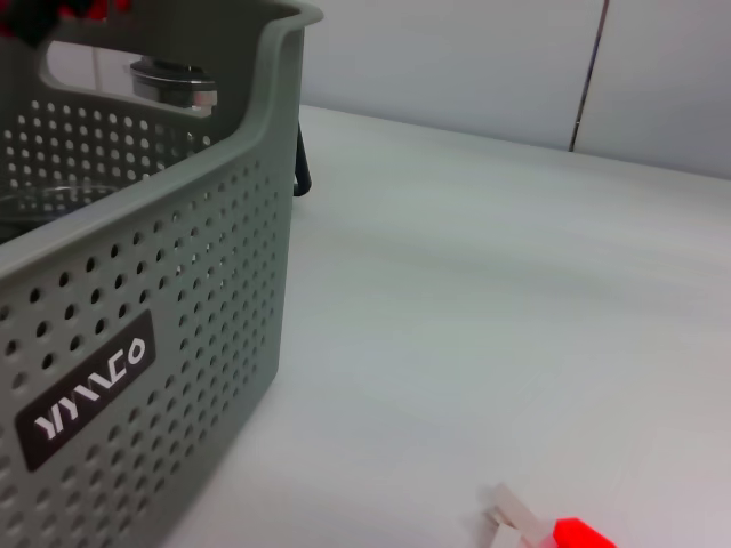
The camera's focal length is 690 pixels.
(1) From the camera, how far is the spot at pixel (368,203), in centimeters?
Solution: about 61.8 cm
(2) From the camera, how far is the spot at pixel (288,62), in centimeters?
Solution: about 28.2 cm
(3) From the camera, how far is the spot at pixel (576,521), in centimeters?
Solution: about 29.4 cm
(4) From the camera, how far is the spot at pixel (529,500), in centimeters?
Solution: about 31.9 cm
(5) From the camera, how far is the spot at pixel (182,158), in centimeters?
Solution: about 38.4 cm
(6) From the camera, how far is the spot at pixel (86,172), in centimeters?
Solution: about 40.7 cm
